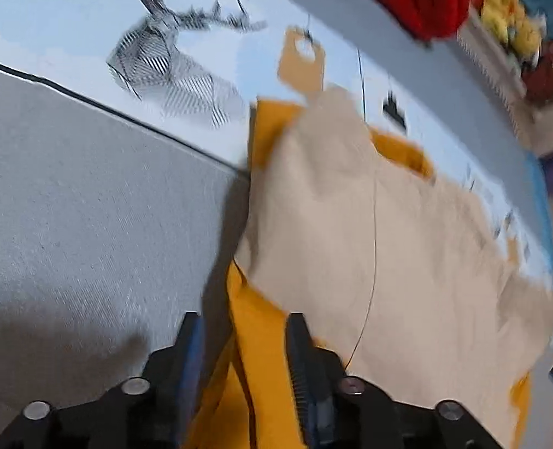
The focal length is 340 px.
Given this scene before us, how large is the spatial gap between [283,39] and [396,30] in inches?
15.98

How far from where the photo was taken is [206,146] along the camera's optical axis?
0.24 metres

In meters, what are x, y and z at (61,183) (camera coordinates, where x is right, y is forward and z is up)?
(-0.127, 0.170, 0.025)

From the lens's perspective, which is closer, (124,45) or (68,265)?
(68,265)

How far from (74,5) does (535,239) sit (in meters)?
1.21

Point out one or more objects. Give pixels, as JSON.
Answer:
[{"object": "beige-and-mustard jacket", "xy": [389, 258]}]

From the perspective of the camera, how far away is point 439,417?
6.5 cm

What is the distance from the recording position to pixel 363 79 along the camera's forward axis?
16.52 inches

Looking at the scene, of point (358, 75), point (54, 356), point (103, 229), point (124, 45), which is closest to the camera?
point (54, 356)

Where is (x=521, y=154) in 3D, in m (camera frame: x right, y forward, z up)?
(0.974, 1.052, 0.279)

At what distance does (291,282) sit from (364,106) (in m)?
0.28

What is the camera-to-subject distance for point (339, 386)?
7.8 cm

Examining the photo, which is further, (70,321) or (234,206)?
(234,206)

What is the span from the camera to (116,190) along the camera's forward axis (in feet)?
0.62

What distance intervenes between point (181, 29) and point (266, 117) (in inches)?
4.62

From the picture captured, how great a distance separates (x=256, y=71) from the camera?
0.30 meters

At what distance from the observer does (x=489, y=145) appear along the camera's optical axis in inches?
29.46

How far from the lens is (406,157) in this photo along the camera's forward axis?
1.127ft
